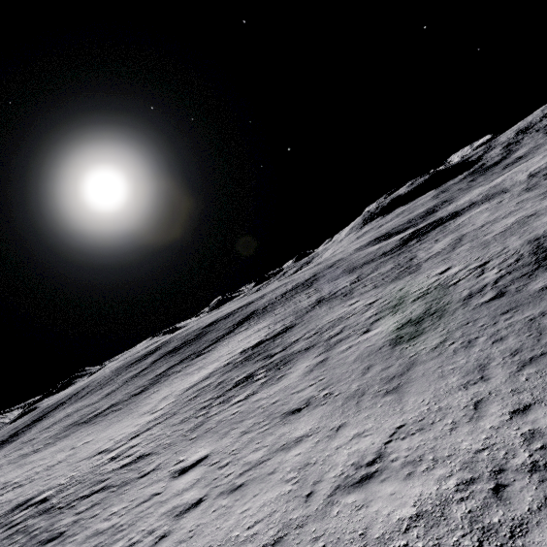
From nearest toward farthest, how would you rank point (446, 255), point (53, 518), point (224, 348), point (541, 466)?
point (541, 466) → point (53, 518) → point (446, 255) → point (224, 348)

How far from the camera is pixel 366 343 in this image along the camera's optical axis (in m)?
16.6

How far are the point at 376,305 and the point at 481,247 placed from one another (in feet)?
28.8

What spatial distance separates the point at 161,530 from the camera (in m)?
9.39

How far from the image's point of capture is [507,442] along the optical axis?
635cm

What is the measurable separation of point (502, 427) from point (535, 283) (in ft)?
30.4

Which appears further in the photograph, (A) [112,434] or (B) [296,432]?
(A) [112,434]

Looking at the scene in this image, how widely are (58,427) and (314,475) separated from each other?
158 ft

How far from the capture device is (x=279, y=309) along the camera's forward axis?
44556 millimetres

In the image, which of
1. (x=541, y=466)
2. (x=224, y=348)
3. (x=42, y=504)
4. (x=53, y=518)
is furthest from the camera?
(x=224, y=348)

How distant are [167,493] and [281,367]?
33.0ft

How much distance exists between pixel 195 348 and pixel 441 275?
39.7m

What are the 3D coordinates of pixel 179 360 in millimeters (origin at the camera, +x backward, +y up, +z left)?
(-47699, -12987, 13960)

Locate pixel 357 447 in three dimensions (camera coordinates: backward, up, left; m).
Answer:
(-8.67, -4.79, -2.33)

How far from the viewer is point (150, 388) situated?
3866cm

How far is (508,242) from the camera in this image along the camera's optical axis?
20162mm

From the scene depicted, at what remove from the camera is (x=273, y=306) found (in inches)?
1964

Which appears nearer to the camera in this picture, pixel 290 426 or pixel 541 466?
pixel 541 466

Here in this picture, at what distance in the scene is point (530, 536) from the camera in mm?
4580

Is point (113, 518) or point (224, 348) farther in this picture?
point (224, 348)

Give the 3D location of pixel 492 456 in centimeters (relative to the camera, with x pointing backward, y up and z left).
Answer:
(-622, -366, -439)

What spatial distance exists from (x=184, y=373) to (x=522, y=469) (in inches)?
1396

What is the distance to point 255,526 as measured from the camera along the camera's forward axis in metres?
7.63
